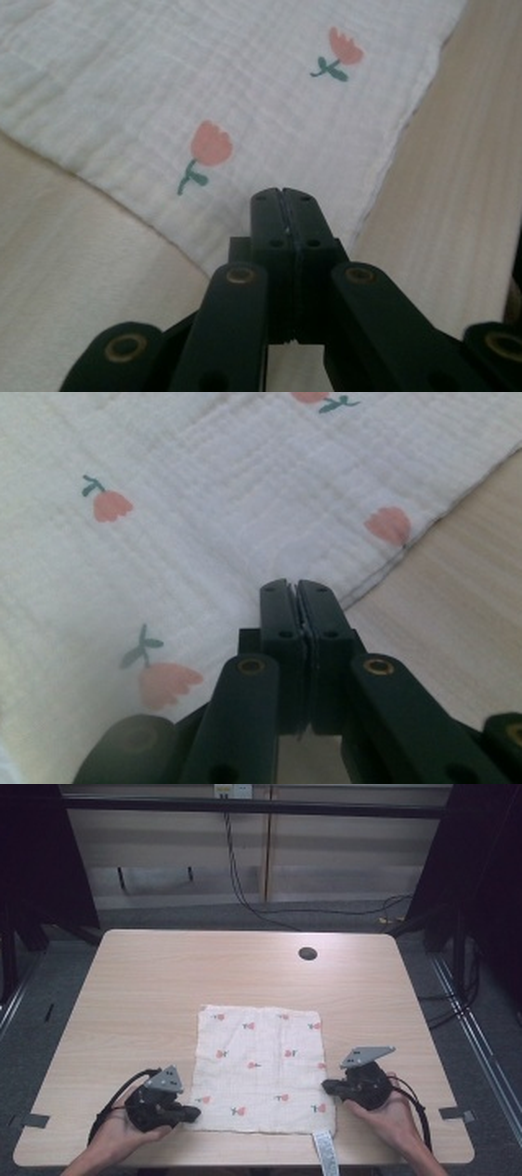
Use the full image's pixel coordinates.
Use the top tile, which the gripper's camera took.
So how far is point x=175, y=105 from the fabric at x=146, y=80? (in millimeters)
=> approx. 15 millimeters
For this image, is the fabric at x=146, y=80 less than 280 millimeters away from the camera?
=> yes
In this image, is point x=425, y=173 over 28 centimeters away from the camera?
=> no
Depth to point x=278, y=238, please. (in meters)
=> approx. 0.08 meters
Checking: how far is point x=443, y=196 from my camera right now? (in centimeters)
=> approx. 14 centimeters
